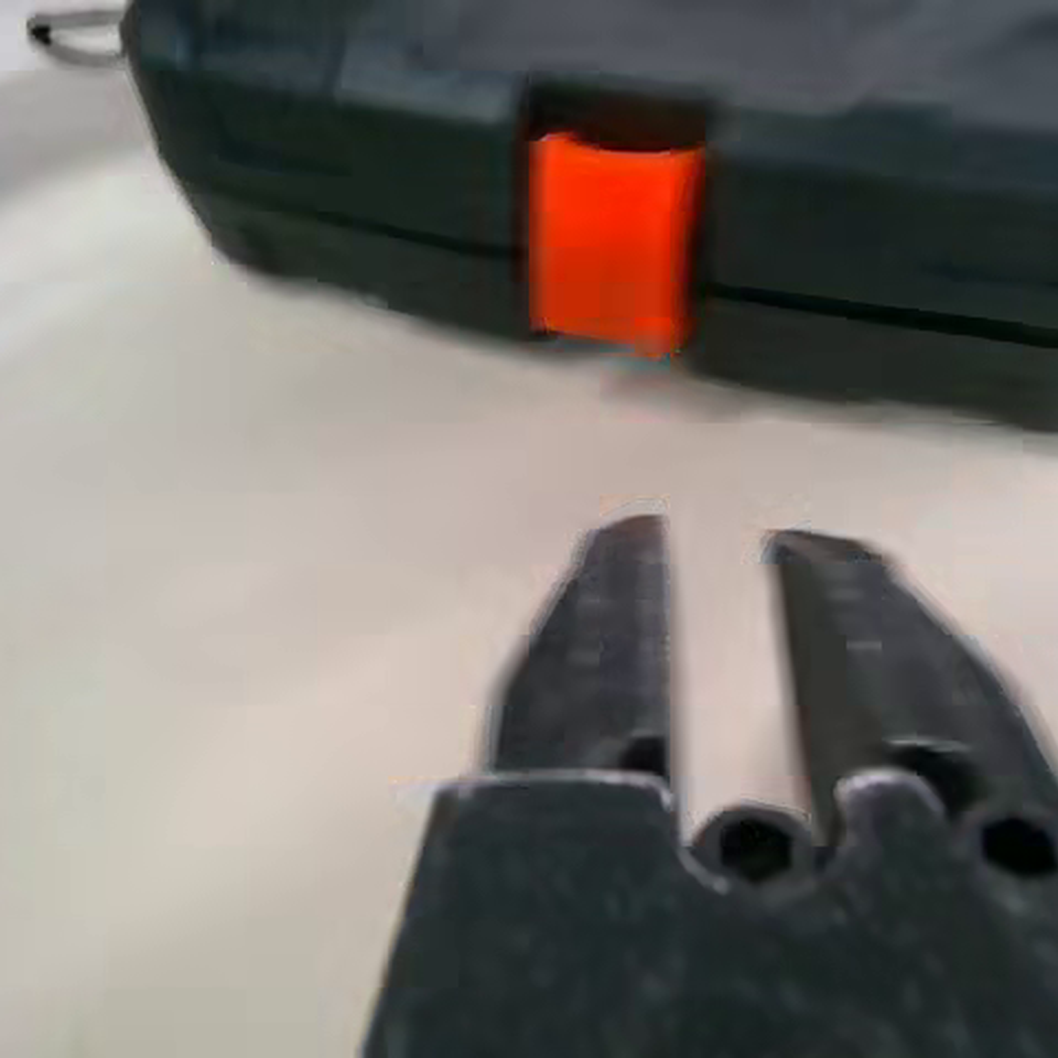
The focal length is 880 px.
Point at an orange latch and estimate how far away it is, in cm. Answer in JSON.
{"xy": [609, 210], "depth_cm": 15.6}
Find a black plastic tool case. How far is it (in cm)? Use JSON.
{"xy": [975, 203], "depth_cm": 14.7}
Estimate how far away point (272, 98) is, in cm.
16.9
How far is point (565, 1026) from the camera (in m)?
0.048
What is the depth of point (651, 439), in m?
0.186
